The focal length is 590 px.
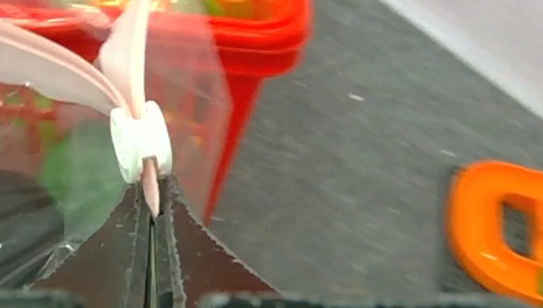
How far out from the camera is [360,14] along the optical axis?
0.707 m

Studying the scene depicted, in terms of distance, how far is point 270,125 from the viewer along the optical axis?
555mm

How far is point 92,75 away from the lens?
12.1cm

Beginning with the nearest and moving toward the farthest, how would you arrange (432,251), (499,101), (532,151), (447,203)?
(432,251) < (447,203) < (532,151) < (499,101)

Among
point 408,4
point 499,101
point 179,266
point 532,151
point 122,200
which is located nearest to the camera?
point 179,266

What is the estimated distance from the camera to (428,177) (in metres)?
0.549

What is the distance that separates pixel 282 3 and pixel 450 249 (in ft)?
0.997

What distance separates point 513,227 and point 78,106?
44.8 centimetres

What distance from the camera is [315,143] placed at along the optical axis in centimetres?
54.9

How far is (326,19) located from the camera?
687mm

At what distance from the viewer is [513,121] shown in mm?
624

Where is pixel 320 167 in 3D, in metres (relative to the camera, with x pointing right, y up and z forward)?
(0.040, -0.011, 0.532)

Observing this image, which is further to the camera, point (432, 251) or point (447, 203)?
point (447, 203)

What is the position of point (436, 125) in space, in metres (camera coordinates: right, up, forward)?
(0.153, 0.028, 0.598)

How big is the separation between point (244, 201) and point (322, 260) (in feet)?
0.248

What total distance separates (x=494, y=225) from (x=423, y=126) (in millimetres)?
131

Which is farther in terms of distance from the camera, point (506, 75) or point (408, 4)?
point (408, 4)

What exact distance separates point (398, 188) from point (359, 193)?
3.7cm

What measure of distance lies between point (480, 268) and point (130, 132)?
399 millimetres

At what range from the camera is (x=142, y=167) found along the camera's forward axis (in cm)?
11.7

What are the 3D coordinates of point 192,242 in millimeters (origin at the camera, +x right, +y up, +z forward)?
(-13, -15, 98)

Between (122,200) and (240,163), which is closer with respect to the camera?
(122,200)

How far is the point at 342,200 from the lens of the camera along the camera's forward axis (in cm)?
51.1
